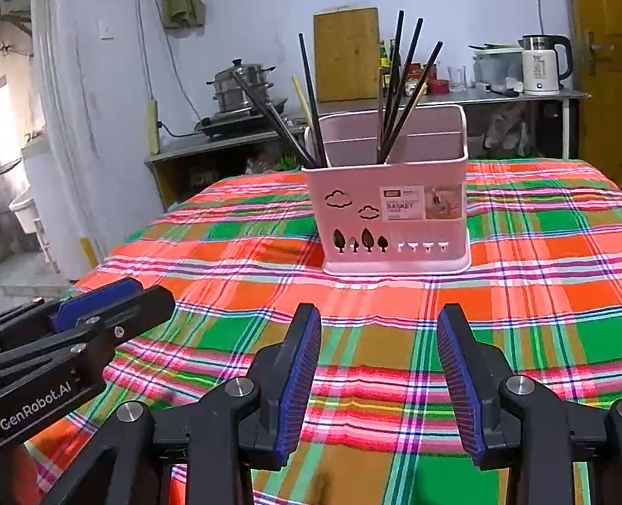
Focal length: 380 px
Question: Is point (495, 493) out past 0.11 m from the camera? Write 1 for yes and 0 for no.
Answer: 1

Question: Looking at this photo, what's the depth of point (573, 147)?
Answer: About 1.29 m.

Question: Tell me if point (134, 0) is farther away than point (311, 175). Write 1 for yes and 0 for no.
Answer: 1

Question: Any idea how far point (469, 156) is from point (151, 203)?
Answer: About 1.45 m.

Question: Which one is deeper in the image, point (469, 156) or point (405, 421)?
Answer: Point (469, 156) lies farther out.

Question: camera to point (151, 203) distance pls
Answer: 1.58 m from the camera.

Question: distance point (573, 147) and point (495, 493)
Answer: Straight line: 1.64 m.

